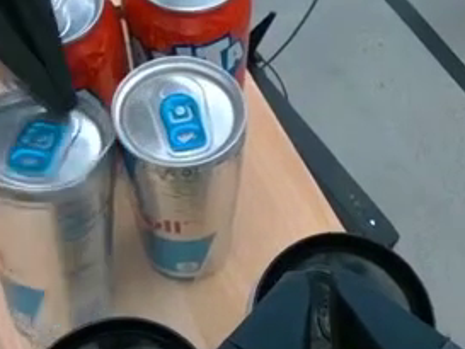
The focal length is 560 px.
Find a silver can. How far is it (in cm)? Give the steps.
Pixel: (179, 102)
Opposite edges: (130, 179), (241, 152)
Size in pixels = √((241 - 130)² + (179 - 152)²) = 114 px
Real size ≈ 4.5 cm
Depth = focal length · real size / size in pixels = 560 · 4.5 / 114 = 22.1 cm
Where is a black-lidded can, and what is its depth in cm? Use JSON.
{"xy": [331, 251], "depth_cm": 17.7}
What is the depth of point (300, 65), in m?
1.696
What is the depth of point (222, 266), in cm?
32.5
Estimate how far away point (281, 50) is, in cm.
171.8
